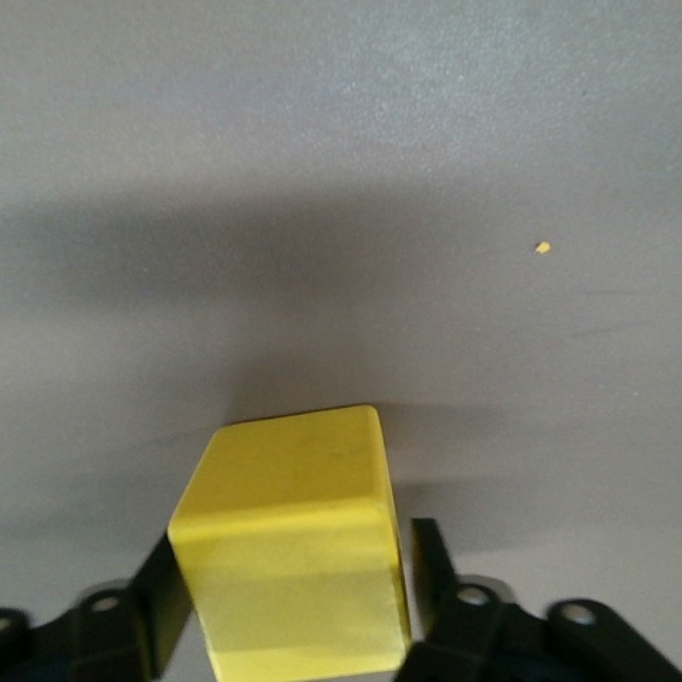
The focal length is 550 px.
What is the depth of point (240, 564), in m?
0.120
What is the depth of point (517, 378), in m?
0.157
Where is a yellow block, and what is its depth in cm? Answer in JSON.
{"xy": [282, 532], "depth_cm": 11.7}
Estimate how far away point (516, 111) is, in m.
0.135
